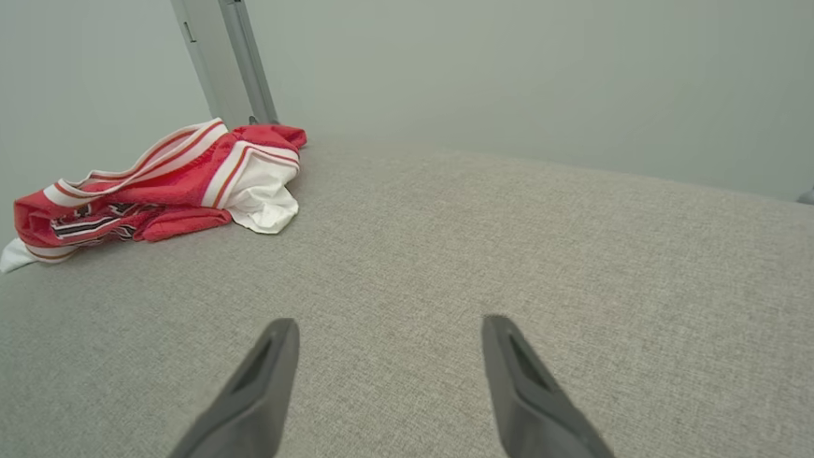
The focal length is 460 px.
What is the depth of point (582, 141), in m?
0.672
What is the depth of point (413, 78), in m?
0.782
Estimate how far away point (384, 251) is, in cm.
31.9
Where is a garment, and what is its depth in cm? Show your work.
Position in the image: (210, 177)
Edge pixels: (14, 209), (298, 168)
Apparent size = √((298 - 14)² + (209 - 168)²) = 287 px
Physical size ≈ 23.1 cm
Distance = focal length · physical size / apparent size = 460 · 23.1 / 287 = 37.0 cm
